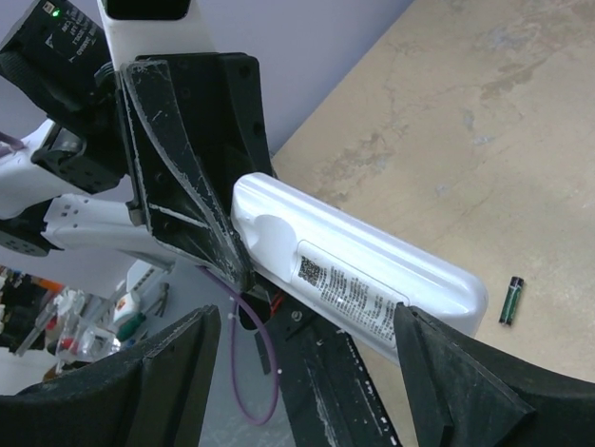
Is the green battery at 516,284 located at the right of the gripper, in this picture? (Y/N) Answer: Y.
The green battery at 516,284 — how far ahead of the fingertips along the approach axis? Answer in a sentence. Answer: Counting only the direction the gripper points, the green battery at 516,284 is ahead of the jaw tips by 12.4 cm.
